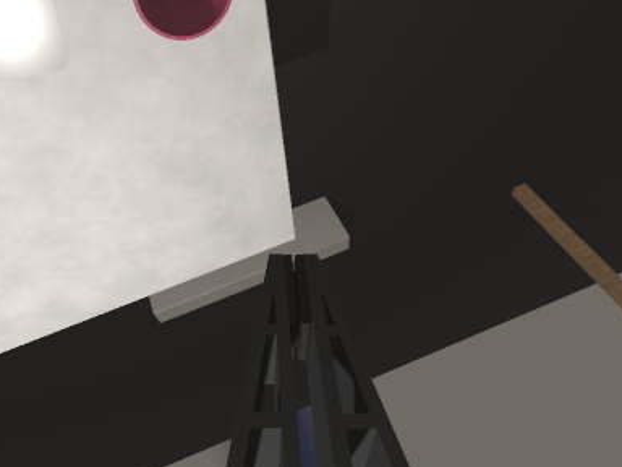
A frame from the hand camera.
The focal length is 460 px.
Centering the tool tip on the spot at pixel column 148, row 21 calls for a sideways translation of 0.09 metres left.
From the look of it, the spot at pixel column 185, row 148 is 0.54 metres from the camera.
The camera sees the spot at pixel column 148, row 21 at a depth of 0.33 metres.
The horizontal offset in the image from the tool tip to the spot at pixel column 185, row 148 is 0.09 metres left.
